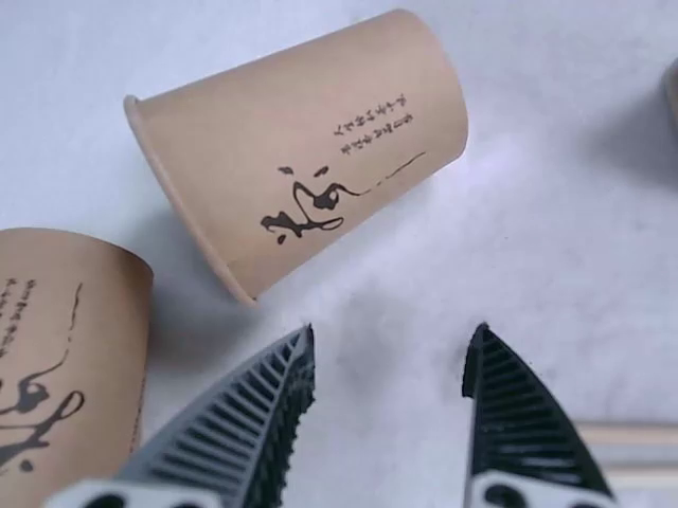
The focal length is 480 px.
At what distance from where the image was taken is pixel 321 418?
161mm

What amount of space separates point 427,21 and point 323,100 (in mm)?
95

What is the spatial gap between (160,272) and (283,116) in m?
0.100

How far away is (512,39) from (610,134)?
5.2 cm

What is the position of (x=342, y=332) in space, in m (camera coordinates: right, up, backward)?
(0.002, -0.026, -0.167)

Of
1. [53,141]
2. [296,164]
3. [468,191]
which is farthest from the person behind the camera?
[53,141]

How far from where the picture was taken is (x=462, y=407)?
15.1 centimetres

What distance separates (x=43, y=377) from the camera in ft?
0.394

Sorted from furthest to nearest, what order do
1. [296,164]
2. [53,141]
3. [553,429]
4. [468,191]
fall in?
[53,141], [468,191], [296,164], [553,429]

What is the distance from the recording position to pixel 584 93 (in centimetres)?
16.8

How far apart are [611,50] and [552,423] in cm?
14.5

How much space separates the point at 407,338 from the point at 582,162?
0.084m

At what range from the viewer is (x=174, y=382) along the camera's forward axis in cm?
17.8

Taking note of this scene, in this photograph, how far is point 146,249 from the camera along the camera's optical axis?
0.648 ft

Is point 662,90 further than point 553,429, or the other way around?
point 662,90

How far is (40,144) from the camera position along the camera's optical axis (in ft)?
0.755

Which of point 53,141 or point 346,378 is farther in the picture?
point 53,141

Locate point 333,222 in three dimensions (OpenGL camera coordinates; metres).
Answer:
(-0.001, 0.010, -0.134)

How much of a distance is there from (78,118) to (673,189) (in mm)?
246

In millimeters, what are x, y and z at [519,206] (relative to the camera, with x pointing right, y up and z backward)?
(62, 17, -164)

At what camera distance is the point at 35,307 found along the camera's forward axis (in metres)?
0.127

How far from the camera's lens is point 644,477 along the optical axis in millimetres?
131

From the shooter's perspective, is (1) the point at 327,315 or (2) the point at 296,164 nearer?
(2) the point at 296,164
